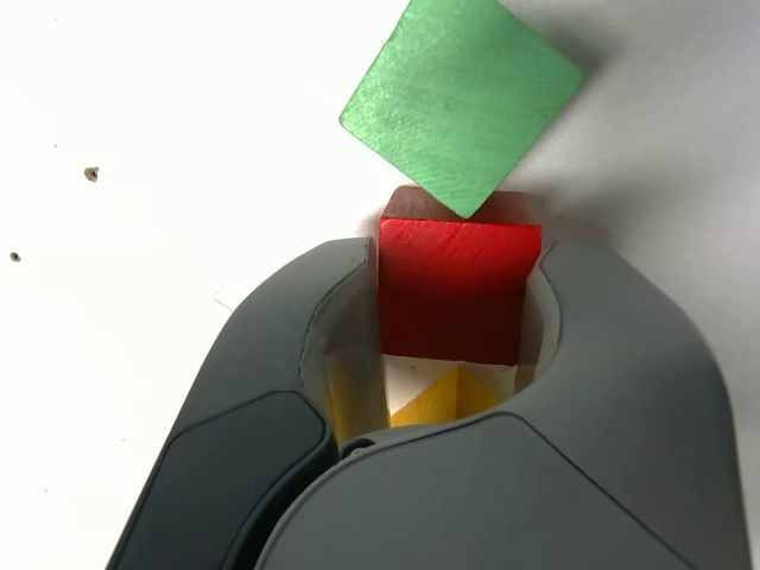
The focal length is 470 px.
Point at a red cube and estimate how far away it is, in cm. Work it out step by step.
Location: (457, 286)
Edge pixels: (453, 359), (461, 217)
Size in pixels = √((461 − 453)² + (359 − 217)²) = 142 px
Physical size ≈ 3.8 cm
Distance from the camera = focal length × physical size ÷ size in pixels = 470 × 3.8 ÷ 142 = 12.6 cm
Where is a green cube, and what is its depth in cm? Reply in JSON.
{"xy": [457, 100], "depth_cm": 10.7}
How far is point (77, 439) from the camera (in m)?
0.228
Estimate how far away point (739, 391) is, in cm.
15.8
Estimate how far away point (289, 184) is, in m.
0.159
